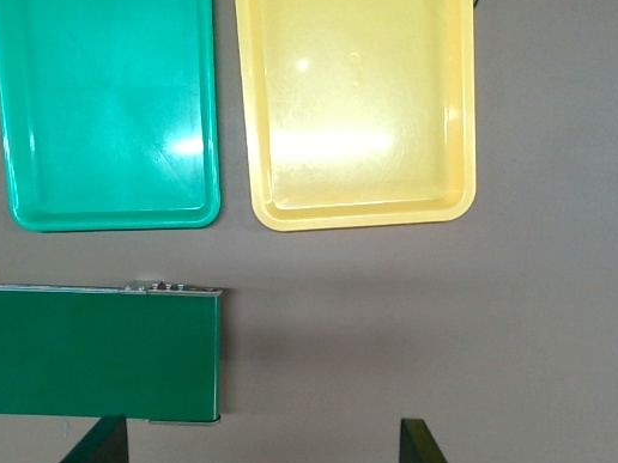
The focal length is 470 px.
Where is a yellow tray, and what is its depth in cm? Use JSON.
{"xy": [358, 59], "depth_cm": 54.8}
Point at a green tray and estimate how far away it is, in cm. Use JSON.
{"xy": [102, 55], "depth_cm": 54.8}
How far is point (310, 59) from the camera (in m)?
0.548
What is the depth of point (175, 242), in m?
0.578
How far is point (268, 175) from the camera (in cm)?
56.6
